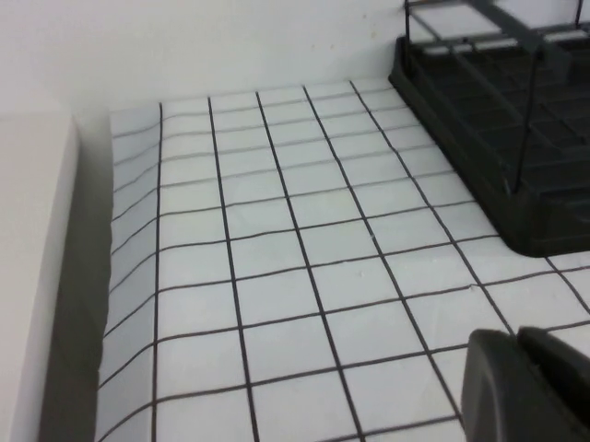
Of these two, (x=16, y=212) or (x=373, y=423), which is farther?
(x=16, y=212)

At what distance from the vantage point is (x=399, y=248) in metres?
0.387

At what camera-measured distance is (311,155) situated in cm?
48.3

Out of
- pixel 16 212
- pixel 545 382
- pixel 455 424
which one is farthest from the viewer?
pixel 16 212

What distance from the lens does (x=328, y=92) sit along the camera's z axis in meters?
0.569

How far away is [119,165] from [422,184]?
26.2 centimetres

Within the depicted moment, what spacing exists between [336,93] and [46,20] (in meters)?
0.272

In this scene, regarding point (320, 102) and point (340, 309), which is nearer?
point (340, 309)

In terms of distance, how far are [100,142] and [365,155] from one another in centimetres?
26.9

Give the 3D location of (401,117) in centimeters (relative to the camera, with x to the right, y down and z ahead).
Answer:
(10.6, -10.5, 53.0)

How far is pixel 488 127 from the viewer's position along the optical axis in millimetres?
481

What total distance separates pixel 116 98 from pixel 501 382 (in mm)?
512

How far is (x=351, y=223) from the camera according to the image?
1.344 feet

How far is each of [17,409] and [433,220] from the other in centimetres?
29.1

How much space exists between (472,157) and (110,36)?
0.327 metres

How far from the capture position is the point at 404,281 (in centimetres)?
36.2

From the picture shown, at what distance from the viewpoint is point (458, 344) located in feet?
1.046

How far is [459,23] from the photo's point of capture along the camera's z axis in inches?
22.13

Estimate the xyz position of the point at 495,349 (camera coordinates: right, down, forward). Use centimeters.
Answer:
(3.6, 2.1, 9.9)

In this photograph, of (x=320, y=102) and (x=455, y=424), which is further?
(x=320, y=102)

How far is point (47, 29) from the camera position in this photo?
19.06 inches

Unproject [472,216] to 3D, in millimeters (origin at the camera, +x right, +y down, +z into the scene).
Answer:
(135, -8, 414)

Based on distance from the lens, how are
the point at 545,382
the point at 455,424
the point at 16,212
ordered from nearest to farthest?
1. the point at 545,382
2. the point at 455,424
3. the point at 16,212
